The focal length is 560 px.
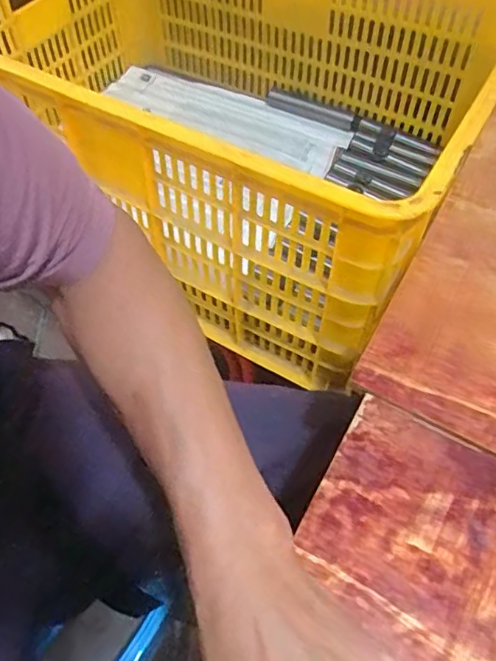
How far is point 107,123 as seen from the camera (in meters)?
0.488

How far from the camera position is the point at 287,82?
826 mm

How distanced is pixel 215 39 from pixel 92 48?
0.188 meters

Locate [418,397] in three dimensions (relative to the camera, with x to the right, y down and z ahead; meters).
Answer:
(0.119, 0.045, 0.404)

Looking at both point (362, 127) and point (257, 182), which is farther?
point (362, 127)

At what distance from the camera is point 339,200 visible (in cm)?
41.0

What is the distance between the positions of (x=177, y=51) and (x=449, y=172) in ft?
2.109

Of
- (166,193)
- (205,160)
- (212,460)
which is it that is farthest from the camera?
(166,193)

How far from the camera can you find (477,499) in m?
0.368

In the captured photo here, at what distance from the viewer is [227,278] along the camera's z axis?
0.586m

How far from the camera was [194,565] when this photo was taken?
304 millimetres

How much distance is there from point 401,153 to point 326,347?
1.135 feet

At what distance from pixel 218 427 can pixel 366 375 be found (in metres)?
0.130

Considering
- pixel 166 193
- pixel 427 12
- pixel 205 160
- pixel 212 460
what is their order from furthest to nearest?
pixel 427 12 → pixel 166 193 → pixel 205 160 → pixel 212 460

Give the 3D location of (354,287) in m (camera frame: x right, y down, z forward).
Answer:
(0.093, -0.038, 0.497)

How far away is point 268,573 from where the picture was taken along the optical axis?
0.296 meters

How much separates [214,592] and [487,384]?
0.772 ft

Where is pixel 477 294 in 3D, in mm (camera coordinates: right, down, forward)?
(182, -30, 454)

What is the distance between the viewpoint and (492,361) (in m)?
0.419

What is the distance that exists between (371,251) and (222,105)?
54.2cm

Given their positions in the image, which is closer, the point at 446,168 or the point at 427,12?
the point at 446,168

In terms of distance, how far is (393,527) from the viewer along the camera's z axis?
358 millimetres
